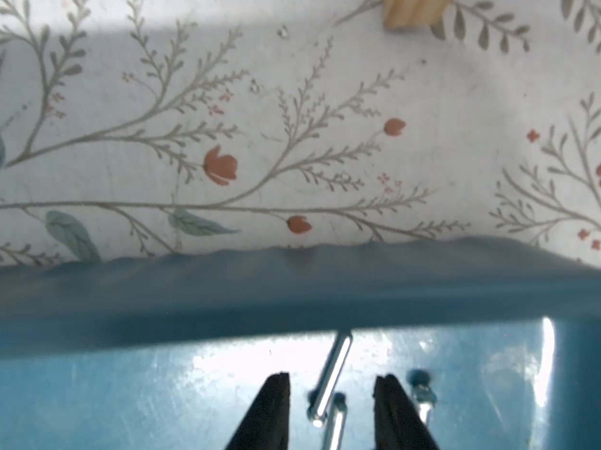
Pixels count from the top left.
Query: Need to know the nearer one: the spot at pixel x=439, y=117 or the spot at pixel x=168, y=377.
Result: The spot at pixel x=439, y=117
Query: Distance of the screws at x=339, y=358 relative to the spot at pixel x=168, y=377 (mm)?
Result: 62 mm
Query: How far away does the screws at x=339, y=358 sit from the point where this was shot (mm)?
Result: 120 mm
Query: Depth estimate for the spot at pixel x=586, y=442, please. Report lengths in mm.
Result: 108 mm
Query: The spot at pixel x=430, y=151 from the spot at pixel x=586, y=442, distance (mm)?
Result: 112 mm
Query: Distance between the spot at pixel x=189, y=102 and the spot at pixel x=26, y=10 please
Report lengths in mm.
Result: 54 mm
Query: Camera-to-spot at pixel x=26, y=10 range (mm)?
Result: 108 mm
